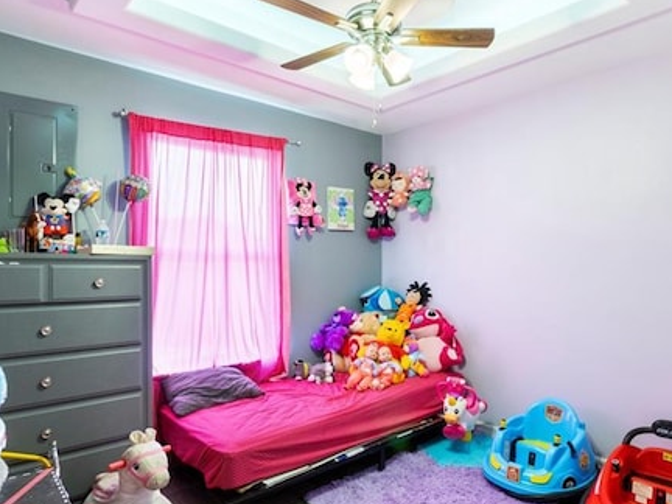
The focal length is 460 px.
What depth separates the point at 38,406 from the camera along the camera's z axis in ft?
7.26

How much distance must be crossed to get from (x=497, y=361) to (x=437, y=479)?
1.04m

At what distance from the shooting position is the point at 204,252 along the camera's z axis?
10.5 ft

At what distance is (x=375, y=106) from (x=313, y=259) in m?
1.29

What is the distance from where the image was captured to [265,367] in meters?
3.43

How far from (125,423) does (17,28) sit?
210 cm

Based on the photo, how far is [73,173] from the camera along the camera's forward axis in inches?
107

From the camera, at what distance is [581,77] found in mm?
2908

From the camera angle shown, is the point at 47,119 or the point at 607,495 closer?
the point at 607,495

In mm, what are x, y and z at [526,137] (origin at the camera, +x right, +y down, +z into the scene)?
(1354, -804, 3201)

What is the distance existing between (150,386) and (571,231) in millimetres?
2726

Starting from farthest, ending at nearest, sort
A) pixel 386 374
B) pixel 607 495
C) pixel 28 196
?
pixel 386 374 → pixel 28 196 → pixel 607 495

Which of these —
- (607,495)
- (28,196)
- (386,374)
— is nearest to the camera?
(607,495)

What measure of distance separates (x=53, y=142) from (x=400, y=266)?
2681mm

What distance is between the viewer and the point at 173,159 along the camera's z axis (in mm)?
3108

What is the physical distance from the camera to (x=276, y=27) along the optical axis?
2859 millimetres

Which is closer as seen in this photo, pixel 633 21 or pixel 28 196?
pixel 633 21

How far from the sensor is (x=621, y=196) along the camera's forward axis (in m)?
2.71

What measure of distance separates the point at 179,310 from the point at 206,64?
1.53m

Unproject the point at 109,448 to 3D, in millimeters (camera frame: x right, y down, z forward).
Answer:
(-1140, 1003, 2390)

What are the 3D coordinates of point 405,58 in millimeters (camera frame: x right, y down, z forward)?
(340, -927, 2240)

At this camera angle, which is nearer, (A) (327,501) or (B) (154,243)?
(A) (327,501)

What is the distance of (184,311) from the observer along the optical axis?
10.2ft
